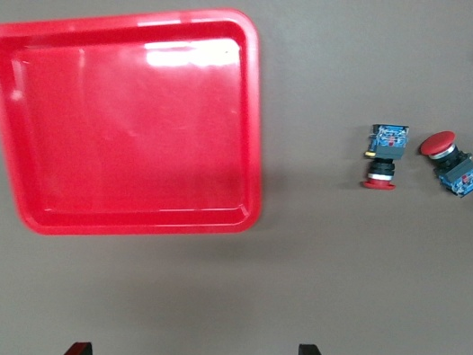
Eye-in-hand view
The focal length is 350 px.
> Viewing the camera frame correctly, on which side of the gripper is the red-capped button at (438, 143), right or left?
right
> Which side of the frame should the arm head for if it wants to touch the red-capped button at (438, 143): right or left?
right
